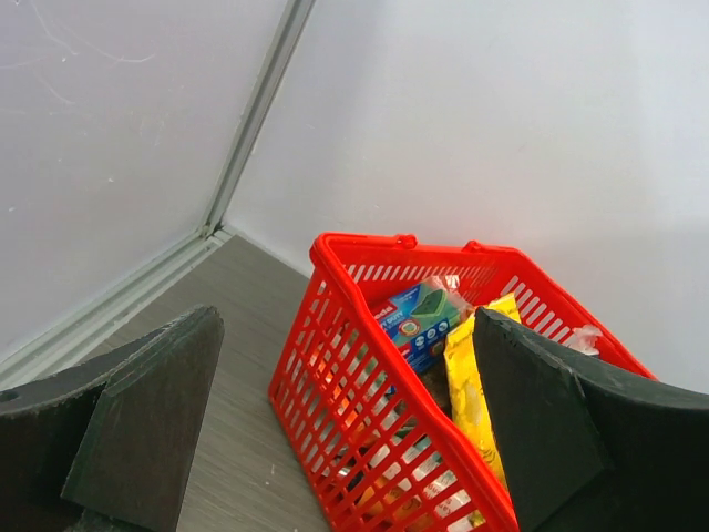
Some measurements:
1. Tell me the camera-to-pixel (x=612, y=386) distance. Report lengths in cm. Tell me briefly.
Roughly 8 centimeters.
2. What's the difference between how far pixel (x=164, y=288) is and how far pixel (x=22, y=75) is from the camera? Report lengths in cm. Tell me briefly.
Something like 31 centimeters.
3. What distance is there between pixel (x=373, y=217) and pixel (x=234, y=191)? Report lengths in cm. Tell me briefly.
Looks like 26 centimeters.
